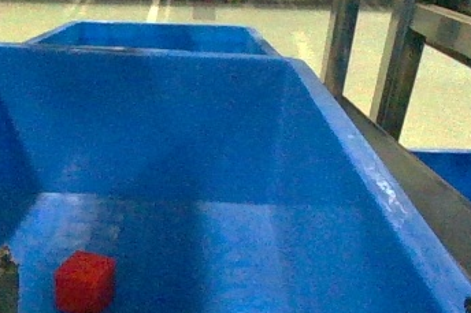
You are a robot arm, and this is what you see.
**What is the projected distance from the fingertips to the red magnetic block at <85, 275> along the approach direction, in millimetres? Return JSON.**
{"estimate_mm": 234}

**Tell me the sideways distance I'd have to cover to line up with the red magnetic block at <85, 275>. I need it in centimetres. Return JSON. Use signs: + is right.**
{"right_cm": -9.9}

